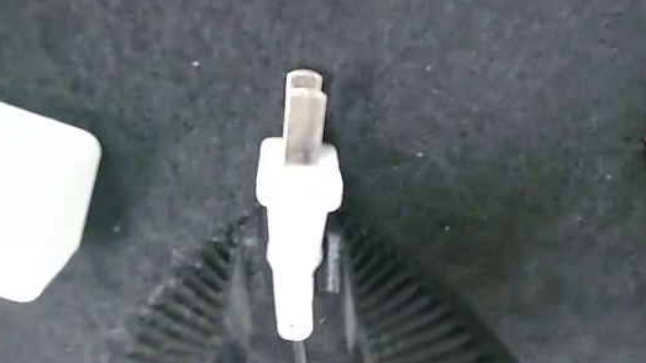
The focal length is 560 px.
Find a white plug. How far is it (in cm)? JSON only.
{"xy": [298, 178], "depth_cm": 10.4}
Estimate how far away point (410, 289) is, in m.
0.10
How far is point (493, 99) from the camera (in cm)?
10.7
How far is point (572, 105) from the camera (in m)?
0.11
